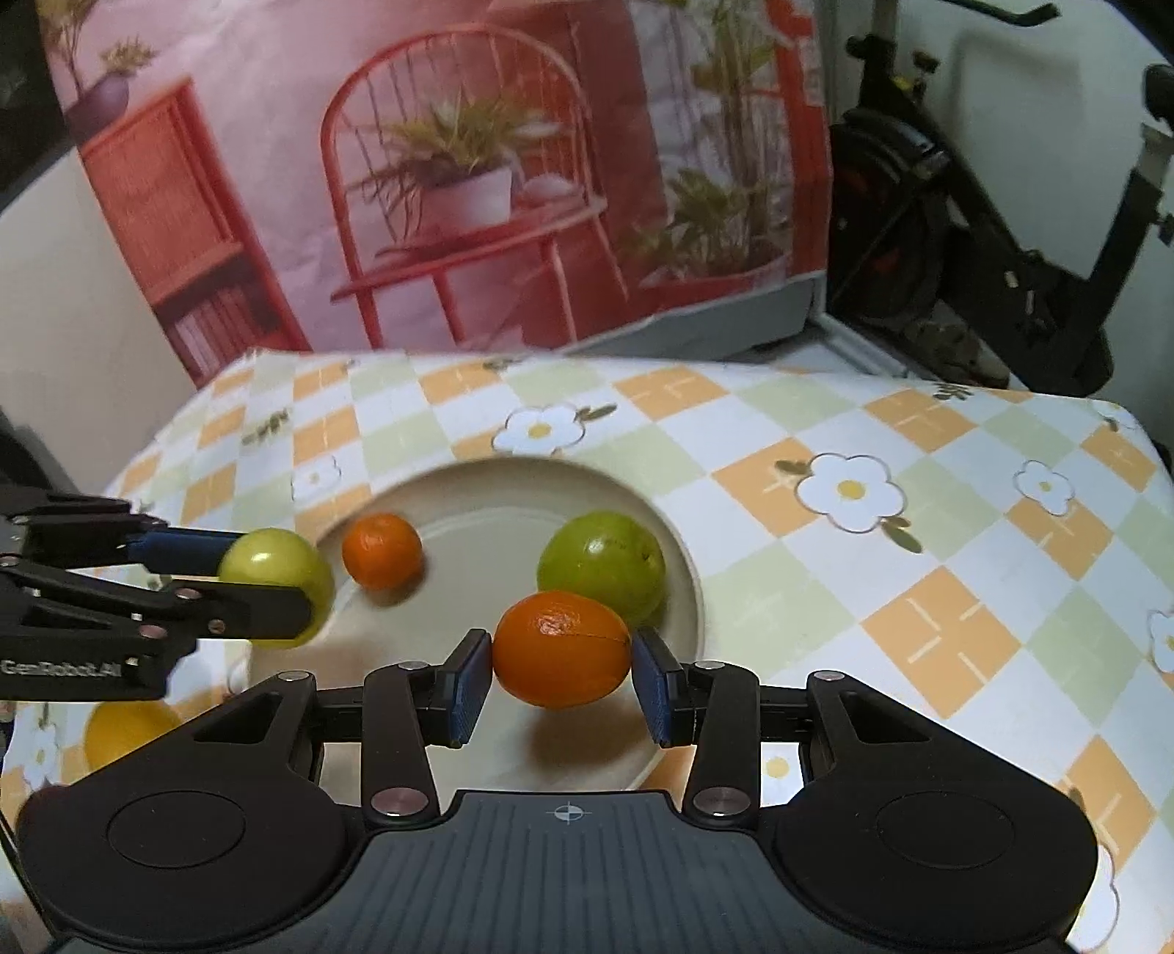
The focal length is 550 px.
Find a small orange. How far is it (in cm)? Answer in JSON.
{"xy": [560, 647], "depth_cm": 13.6}
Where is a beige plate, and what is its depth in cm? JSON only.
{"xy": [486, 518], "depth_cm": 26.9}
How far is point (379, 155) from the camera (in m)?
0.634
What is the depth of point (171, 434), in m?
0.474
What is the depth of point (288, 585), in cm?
17.5
